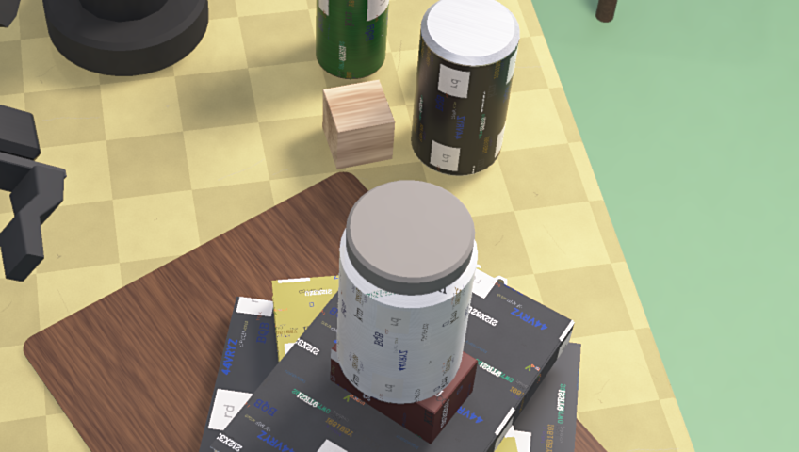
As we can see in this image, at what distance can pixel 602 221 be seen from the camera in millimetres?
1032

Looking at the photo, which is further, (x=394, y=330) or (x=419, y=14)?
(x=419, y=14)

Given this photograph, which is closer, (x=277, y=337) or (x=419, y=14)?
(x=277, y=337)

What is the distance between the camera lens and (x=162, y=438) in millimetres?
908

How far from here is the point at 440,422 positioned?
2.773ft

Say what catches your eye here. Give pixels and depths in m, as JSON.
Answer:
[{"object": "block", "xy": [358, 124], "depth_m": 1.020}, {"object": "jar", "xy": [404, 290], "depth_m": 0.738}]

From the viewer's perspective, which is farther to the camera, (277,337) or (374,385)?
(277,337)

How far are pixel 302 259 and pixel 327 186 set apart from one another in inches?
2.58

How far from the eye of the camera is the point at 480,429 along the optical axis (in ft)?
2.823

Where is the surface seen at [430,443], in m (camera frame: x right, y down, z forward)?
(0.018, 0.127, 0.852)

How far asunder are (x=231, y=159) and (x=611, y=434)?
0.334 metres

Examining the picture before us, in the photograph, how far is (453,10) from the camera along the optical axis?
38.52 inches

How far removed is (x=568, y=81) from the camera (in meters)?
2.154

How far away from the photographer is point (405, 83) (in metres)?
1.103

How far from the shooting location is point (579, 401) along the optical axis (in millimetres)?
942

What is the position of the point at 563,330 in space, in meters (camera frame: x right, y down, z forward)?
(0.101, 0.064, 0.906)

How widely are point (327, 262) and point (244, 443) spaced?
0.185m

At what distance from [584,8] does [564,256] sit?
4.258 ft
